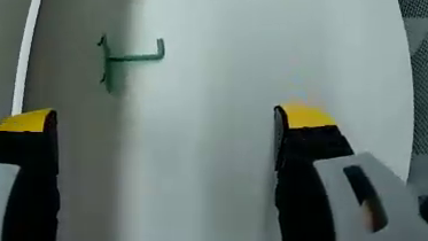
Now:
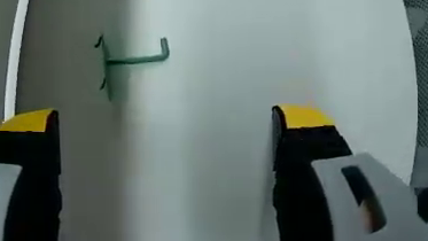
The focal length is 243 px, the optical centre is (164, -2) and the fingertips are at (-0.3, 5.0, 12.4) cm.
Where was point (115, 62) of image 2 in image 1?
[115, 59]
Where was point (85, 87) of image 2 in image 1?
[87, 82]
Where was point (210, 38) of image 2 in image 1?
[205, 40]
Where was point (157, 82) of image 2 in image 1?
[154, 79]
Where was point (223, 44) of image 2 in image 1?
[216, 46]
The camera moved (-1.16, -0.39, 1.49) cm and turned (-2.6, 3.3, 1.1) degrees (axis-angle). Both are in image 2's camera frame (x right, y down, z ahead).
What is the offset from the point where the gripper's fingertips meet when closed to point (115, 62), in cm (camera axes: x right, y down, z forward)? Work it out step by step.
In image 1: (115, 59)
Lens distortion: small
Corrected for the turn = (115, 59) rotated by (2.6, -3.3, -1.1) degrees = (102, 49)
Shift in x = 102 - 115 = -13 px
Pixels from centre = 102 - 164 = -62 px
Depth = (focal length * move right - pixels from centre * move ahead) / shift = (243 * (-1.16) - (-62) * 1.49) / (-13) = (-281.88 - (-92.38)) / (-13) = -189.5 / (-13) = 14.6 cm
Right of the camera ≈ -3.0 cm
Down from the camera ≈ 4.0 cm
Offset = (right, down, depth) - fingertips = (-3.0, 4.0, 14.6) - (-0.3, 5.0, 12.4) = (-2.7, -1.0, 2.2) cm
Would closing now pinch that exact spot? no
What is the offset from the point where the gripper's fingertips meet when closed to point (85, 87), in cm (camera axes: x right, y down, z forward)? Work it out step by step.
In image 1: (87, 82)
Lens distortion: noticeable, but triangulation still works here
Corrected for the turn = (87, 82) rotated by (2.6, -3.3, -1.1) degrees = (74, 73)
Shift in y = 73 - 87 = -14 px
Pixels from centre = 73 - (-2) = 75 px
Depth = (focal length * move down - pixels from centre * move ahead) / shift = (243 * (-0.39) - 75 * 1.49) / (-14) = (-94.77 - 111.75) / (-14) = -206.52 / (-14) = 14.8 cm
Right of the camera ≈ -5.2 cm
Down from the camera ≈ 5.9 cm
Offset = (right, down, depth) - fingertips = (-5.2, 5.9, 14.8) - (-0.3, 5.0, 12.4) = (-4.9, 0.9, 2.4) cm
Would closing now pinch that exact spot? no
